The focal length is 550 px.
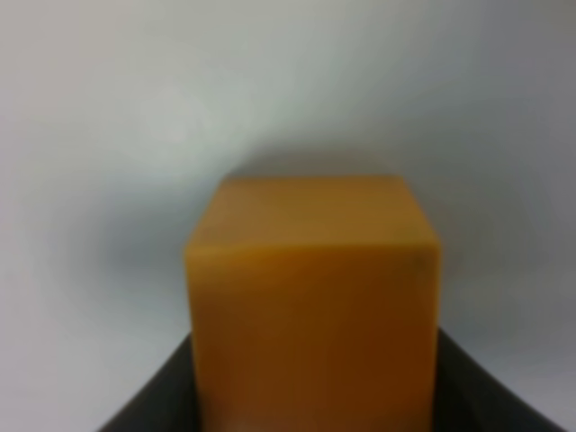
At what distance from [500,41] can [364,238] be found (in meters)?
0.05

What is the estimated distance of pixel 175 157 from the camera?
116 mm

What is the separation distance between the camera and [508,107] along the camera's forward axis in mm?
110

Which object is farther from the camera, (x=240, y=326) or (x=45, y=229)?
(x=45, y=229)

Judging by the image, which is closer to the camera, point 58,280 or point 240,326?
point 240,326

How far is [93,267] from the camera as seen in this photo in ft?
0.41

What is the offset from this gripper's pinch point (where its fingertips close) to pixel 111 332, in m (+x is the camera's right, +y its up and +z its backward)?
(-0.045, 0.002, -0.010)

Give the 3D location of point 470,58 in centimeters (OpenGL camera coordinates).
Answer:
(3.5, 3.1, -10.7)

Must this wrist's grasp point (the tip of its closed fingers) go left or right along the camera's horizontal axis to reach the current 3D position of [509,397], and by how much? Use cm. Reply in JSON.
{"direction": "right", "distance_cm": 3.8}

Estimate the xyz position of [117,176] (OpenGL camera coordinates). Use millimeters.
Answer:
(-37, 9, -118)

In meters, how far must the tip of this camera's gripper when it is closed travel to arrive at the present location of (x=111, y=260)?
0.05

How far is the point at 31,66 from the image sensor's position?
0.11m

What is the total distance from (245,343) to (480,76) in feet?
0.22

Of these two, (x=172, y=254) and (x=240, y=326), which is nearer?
(x=240, y=326)

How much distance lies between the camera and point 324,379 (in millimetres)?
97

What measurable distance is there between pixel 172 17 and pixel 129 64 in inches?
0.50

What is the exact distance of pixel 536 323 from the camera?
126mm

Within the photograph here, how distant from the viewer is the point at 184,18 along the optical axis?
10.7 cm

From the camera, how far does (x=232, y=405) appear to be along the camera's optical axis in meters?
0.10

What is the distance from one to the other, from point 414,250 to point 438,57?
42 mm

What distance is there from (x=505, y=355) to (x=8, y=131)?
0.11 meters

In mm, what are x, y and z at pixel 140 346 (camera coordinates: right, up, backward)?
(-30, -26, -109)

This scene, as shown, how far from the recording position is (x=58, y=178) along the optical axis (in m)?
0.12

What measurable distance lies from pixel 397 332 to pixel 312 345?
0.048 feet
